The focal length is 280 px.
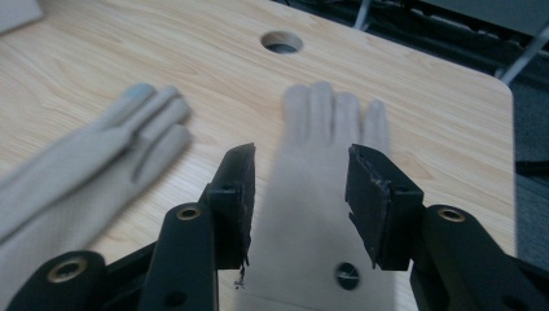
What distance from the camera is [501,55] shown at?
1.54 metres

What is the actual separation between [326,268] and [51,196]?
164mm

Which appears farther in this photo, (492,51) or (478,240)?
(492,51)

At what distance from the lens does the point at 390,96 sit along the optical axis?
282 millimetres

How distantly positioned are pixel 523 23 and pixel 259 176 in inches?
60.96

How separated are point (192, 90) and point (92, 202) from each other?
132 millimetres

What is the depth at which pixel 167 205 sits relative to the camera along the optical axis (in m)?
0.19

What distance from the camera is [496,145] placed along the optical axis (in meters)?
0.25

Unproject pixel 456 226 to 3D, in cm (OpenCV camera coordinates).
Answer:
(4.2, 1.6, 6.4)

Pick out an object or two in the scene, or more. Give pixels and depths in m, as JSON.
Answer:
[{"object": "glove", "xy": [324, 214], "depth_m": 0.176}]

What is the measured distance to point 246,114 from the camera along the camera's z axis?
0.812 feet

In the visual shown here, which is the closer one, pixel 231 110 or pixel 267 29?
pixel 231 110

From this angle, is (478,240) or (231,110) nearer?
(478,240)

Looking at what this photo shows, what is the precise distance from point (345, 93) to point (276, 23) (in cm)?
15.6

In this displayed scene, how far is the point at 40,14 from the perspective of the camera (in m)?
0.30

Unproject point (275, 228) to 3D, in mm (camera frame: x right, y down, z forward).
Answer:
(1, 45, 172)

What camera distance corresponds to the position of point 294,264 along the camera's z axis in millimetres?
159

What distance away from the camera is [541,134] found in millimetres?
1179
